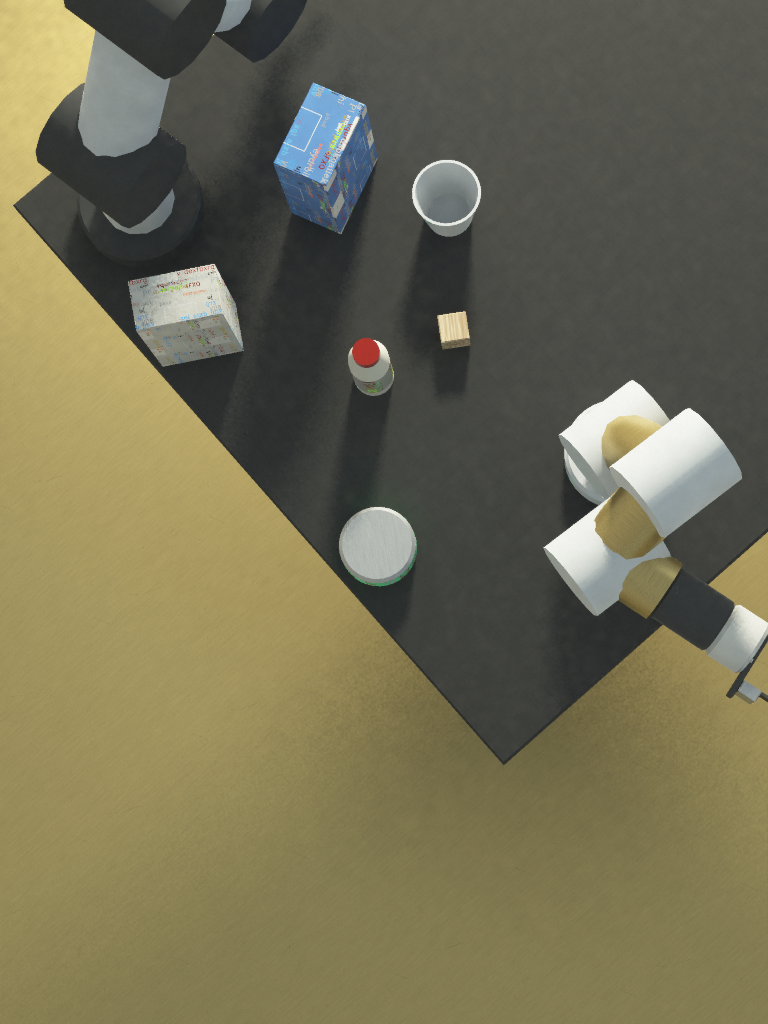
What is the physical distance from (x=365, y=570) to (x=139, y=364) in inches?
43.29

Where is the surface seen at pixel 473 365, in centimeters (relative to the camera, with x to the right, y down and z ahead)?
(10.1, -16.6, 238.4)

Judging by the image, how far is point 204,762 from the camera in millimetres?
3201

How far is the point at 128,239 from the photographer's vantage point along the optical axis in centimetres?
240.0

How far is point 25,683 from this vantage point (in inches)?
127.60

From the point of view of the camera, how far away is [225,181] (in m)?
2.440

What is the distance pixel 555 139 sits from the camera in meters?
2.421

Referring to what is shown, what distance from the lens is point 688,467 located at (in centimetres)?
206.0

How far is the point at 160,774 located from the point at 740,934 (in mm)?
898

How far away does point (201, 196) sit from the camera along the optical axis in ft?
7.915

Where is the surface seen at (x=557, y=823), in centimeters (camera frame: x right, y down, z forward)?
(25.9, 46.5, 314.9)

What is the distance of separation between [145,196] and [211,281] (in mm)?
114

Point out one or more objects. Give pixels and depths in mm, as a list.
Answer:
- can [378,546]: 2321 mm

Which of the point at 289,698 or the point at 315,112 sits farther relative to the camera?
the point at 289,698

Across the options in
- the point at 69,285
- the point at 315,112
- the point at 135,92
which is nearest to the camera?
the point at 135,92

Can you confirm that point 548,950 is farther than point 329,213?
Yes

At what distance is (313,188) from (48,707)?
4.043ft

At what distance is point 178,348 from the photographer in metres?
2.345
